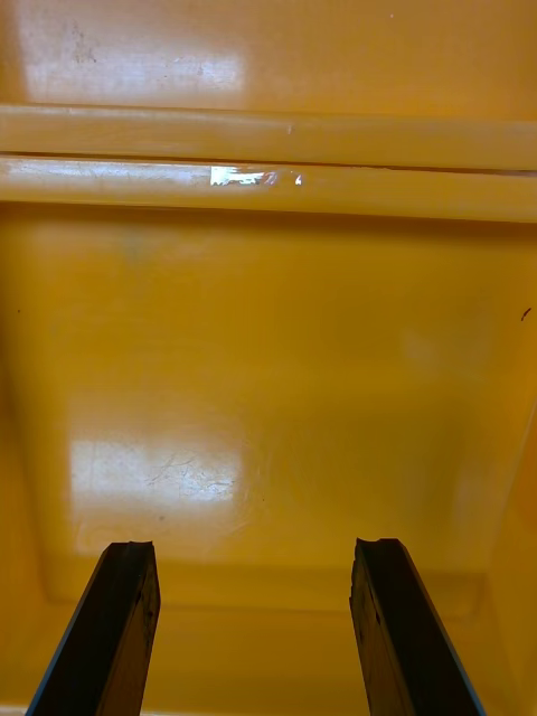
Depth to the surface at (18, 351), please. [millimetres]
243mm.
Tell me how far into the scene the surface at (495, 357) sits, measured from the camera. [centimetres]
23.8cm.
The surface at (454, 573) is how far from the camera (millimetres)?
290mm.
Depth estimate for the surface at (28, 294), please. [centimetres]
23.1cm.
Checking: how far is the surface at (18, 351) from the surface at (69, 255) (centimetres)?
6.5cm.
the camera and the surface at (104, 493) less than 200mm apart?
No.
